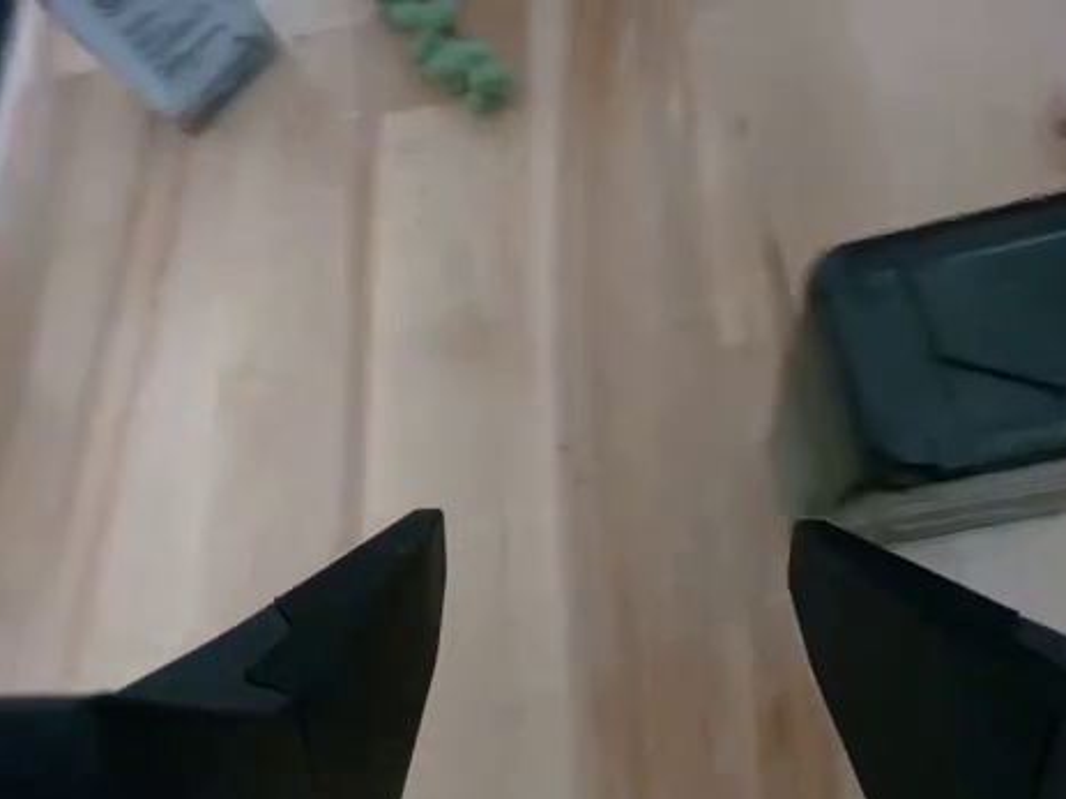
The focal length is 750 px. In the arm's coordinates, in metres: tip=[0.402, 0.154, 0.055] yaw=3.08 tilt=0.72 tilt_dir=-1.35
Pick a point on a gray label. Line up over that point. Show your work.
Gray label: pixel (162, 49)
Going straight down, the gripper lands at: (666, 588)
Offset right in the image ≈ -0.126 m
Offset up in the image ≈ 0.143 m
Image right, in the arm's axes = (cos(yaw), sin(yaw)) = (cos(3.08), sin(3.08)) = (-0.998, 0.062)
Image up, in the arm's axes = (-sin(yaw), cos(yaw)) = (-0.062, -0.998)
Move = offset right × image right + offset up × image up = -0.126 × (-0.998, 0.062) + 0.143 × (-0.062, -0.998) = (0.117, -0.151) m
Target = tip + move = (0.402, 0.154) + (0.117, -0.151) = (0.519, 0.003) m
Distance to move = √(0.117² + (-0.151)²) = 0.191 m
Lined up already (within 0.02 m)? 0.191 ≥ 0.02, so no
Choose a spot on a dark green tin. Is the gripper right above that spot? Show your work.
Dark green tin: pixel (1057, 371)
Going straight down, the gripper lands at: (666, 588)
Offset right in the image ≈ 0.050 m
Offset up in the image ≈ 0.013 m
Image right, in the arm's axes = (cos(yaw), sin(yaw)) = (cos(3.08), sin(3.08)) = (-0.998, 0.062)
Image up, in the arm's axes = (-sin(yaw), cos(yaw)) = (-0.062, -0.998)
Move = offset right × image right + offset up × image up = 0.050 × (-0.998, 0.062) + 0.013 × (-0.062, -0.998) = (-0.051, -0.010) m
Target = tip + move = (0.402, 0.154) + (-0.051, -0.010) = (0.351, 0.144) m
Distance to move = √((-0.051)² + (-0.010)²) = 0.052 m
Lined up (within 0.02 m)? 0.052 ≥ 0.02, so no
